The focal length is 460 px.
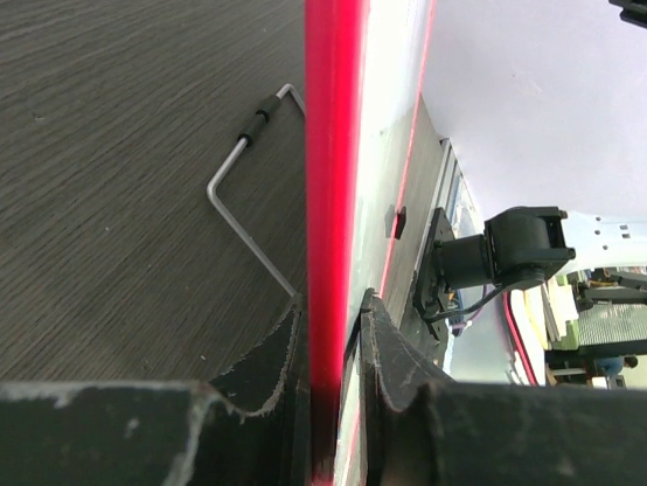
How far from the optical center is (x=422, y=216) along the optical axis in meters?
0.583

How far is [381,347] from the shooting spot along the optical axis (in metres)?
0.102

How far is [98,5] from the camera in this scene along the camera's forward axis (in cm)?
22.6

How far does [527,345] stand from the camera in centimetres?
96.9

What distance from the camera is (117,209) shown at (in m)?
0.211

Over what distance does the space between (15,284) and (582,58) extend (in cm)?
74.2

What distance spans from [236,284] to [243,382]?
0.618 feet

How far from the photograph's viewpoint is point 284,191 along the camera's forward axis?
1.080 ft

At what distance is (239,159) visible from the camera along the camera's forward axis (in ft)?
0.964

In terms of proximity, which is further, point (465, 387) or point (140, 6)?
point (140, 6)

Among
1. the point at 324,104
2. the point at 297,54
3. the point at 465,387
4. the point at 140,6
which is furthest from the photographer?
the point at 297,54

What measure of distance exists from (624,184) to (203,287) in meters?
0.764

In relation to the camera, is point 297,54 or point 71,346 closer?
point 71,346

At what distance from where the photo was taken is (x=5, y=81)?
0.182 m

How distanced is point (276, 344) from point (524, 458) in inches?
3.00

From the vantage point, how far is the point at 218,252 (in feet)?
0.856

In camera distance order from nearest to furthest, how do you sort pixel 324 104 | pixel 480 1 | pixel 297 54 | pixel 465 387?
pixel 465 387
pixel 324 104
pixel 297 54
pixel 480 1

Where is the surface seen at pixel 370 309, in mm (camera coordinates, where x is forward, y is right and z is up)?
(129, 13, -19)

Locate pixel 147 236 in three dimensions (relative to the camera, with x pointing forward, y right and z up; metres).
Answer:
(0.222, -0.084, 0.003)

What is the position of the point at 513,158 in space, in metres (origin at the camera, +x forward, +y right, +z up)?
(0.771, 0.325, 0.145)

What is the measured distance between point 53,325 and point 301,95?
0.268m
